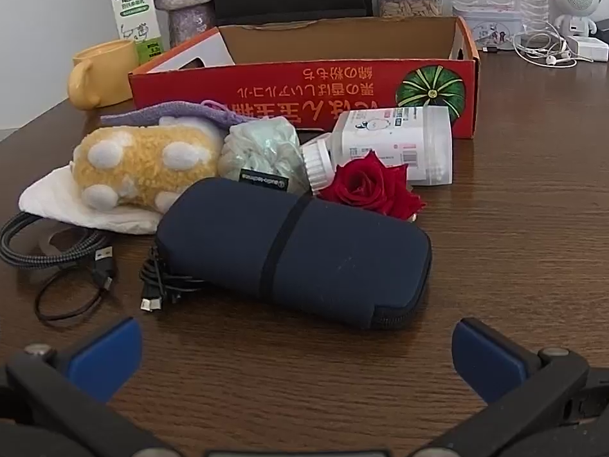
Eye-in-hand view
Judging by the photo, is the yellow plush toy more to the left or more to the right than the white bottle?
Left
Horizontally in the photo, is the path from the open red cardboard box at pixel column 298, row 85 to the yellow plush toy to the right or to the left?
Left
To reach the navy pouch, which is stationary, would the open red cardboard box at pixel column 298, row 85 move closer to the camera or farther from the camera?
Closer
